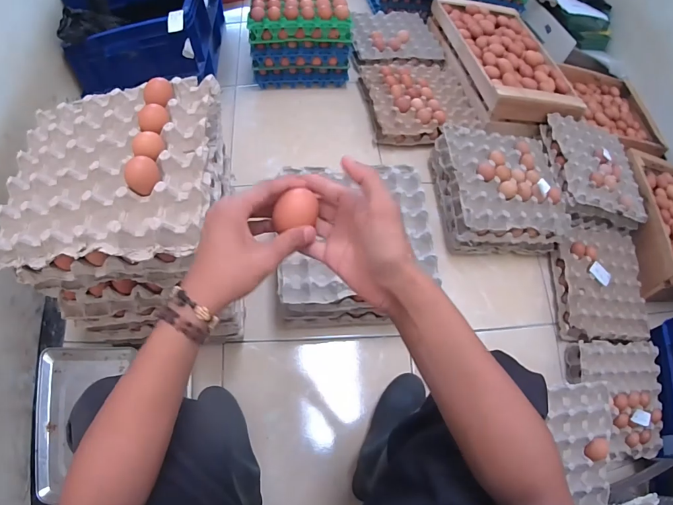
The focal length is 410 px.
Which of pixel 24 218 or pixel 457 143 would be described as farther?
pixel 457 143

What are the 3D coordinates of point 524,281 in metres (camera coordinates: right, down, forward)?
(0.485, 0.064, 0.965)

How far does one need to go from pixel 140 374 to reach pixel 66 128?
0.435m

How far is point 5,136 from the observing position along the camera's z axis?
0.575m

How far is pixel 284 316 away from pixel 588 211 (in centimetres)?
87.6

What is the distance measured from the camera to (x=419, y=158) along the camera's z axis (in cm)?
109.1

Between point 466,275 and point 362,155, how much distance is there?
42.2 cm

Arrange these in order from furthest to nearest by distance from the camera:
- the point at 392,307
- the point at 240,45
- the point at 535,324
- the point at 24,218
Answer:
the point at 240,45 > the point at 535,324 > the point at 24,218 > the point at 392,307

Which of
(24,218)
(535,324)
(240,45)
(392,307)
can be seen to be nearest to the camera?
(392,307)

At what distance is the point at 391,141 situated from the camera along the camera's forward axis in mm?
1077

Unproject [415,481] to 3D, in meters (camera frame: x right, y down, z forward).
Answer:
(0.090, 0.232, 0.367)

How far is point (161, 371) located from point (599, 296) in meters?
0.998

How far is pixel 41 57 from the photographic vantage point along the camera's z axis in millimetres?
656

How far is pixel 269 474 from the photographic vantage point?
0.698m

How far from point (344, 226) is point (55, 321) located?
2.498 feet

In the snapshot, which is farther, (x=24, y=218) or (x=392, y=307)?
(x=24, y=218)

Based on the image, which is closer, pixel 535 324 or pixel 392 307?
pixel 392 307

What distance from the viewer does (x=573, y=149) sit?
3.092ft

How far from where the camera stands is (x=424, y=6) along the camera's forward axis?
134.7cm

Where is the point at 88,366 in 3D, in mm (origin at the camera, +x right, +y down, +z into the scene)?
(-479, 218, 662)

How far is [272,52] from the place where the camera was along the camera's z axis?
1067 mm

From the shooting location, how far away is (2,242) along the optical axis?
0.380m

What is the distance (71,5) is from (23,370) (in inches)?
32.98
